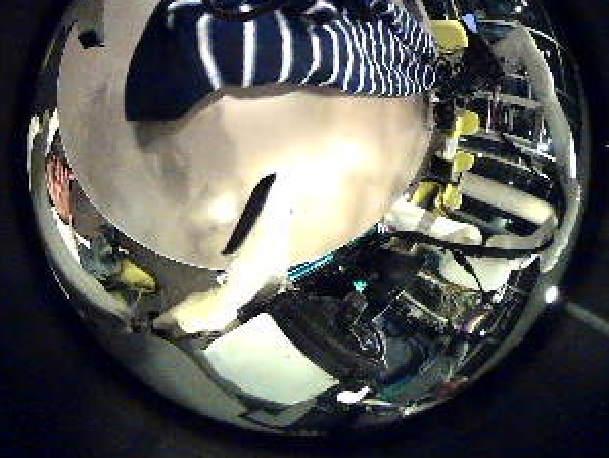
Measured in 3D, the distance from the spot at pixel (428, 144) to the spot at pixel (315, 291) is 57.1 cm.
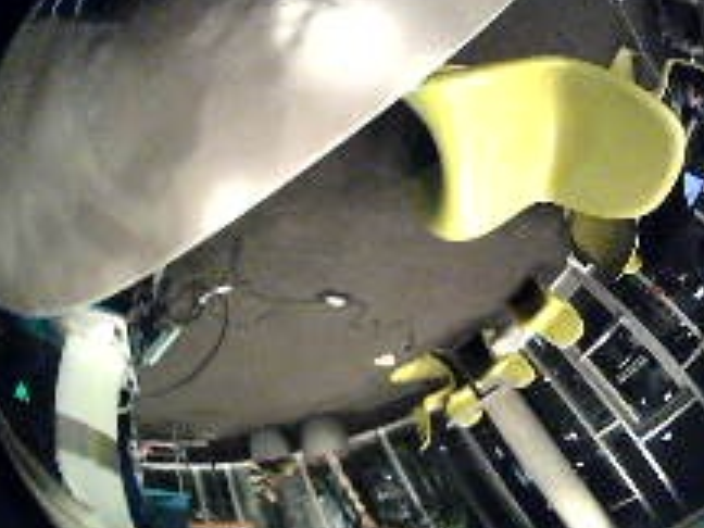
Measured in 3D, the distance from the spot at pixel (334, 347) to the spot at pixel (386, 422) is 264.0 cm.
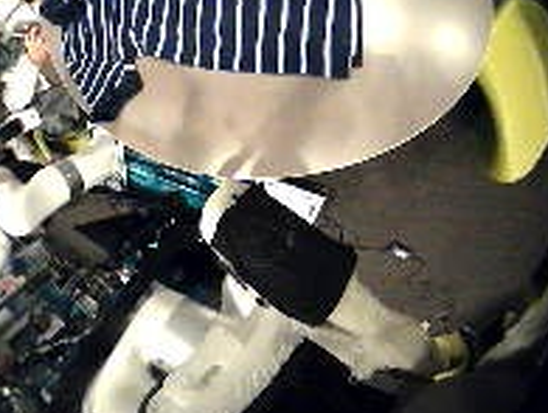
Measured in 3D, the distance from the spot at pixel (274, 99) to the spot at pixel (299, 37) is 8.5 cm.
